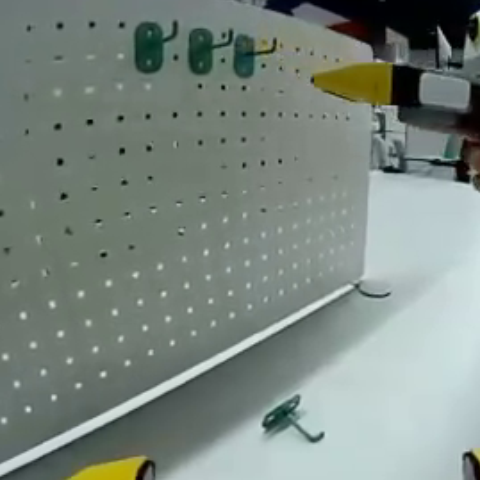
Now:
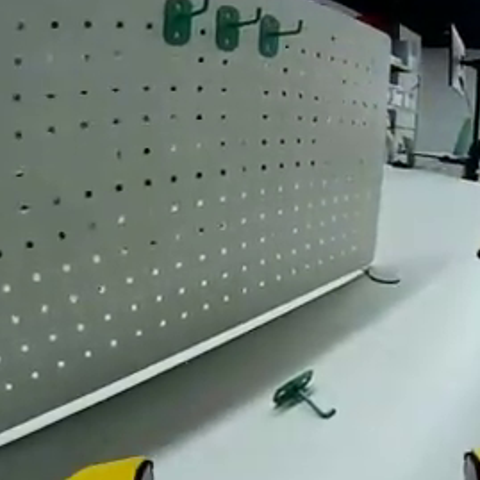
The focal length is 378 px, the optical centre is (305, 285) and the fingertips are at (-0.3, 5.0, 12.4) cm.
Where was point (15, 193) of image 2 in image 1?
[0, 233]
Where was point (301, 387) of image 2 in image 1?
[290, 411]
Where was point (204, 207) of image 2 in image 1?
[187, 234]
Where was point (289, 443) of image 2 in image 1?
[280, 465]
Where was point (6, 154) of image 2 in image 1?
out of view
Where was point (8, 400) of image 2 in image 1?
[4, 433]
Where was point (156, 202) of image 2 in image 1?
[141, 231]
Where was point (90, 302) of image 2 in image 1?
[77, 336]
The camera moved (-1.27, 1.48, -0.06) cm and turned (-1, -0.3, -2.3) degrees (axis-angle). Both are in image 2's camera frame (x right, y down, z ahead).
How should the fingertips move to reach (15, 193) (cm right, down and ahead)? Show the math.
Match in image 1: (0, 233)
Lens distortion: too large to triangulate
Depth by eye ≈ 19.5 cm
Right of the camera ≈ -19.7 cm
Down from the camera ≈ -6.2 cm
Offset = (right, down, depth) − fingertips = (-19.7, -6.2, 19.5) − (-0.3, 5.0, 12.4) = (-19.4, -11.2, 7.1) cm
Would closing now pinch that exact spot? no
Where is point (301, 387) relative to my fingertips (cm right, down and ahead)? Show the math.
Match in image 1: (290, 411)
Lens distortion: too large to triangulate
Depth by eye ≈ 32.7 cm
Right of the camera ≈ -0.4 cm
Down from the camera ≈ 9.1 cm
Offset = (right, down, depth) − fingertips = (-0.4, 9.1, 32.7) − (-0.3, 5.0, 12.4) = (-0.1, 4.1, 20.3) cm
Would closing now pinch that exact spot? no
